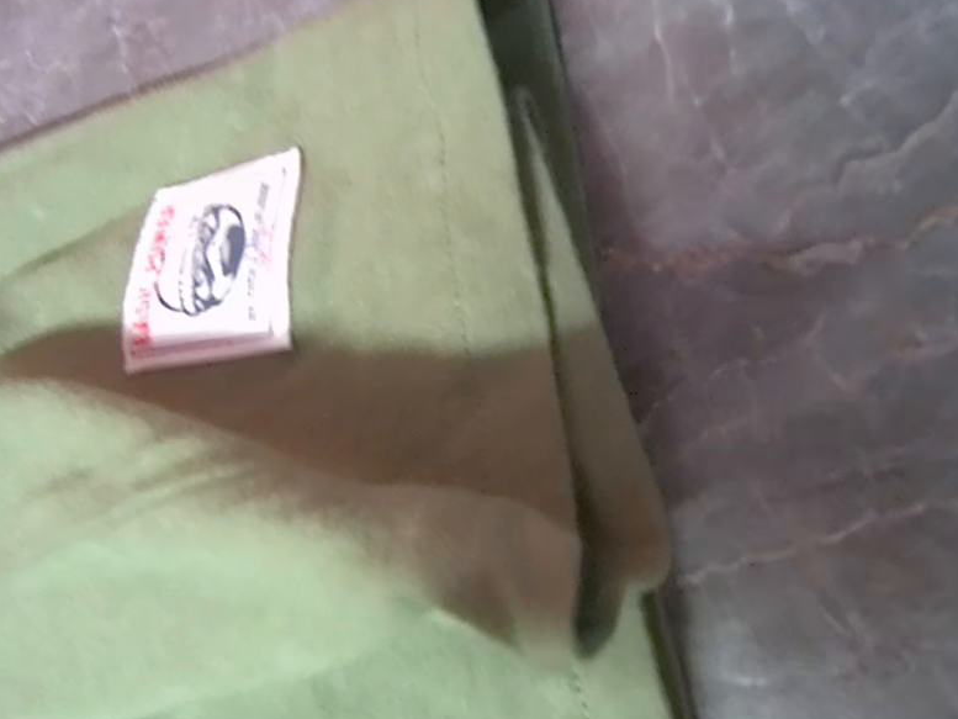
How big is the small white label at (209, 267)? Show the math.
Physical size: about 3.8 cm
Endpoints: (205, 363), (215, 172)
Size in the image = sqrt((215 - 205)^2 + (363 - 172)^2) = 191 px
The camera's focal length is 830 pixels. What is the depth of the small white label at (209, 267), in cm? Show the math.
Depth = focal length * physical size / size in the image = 830 * 3.8 / 191 = 16.5 cm
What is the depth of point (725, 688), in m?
0.13
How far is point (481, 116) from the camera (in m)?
0.15
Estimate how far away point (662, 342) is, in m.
0.14
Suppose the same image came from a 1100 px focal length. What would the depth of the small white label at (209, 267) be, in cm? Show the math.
Depth = focal length * physical size / size in the image = 1100 * 3.8 / 191 = 21.9 cm
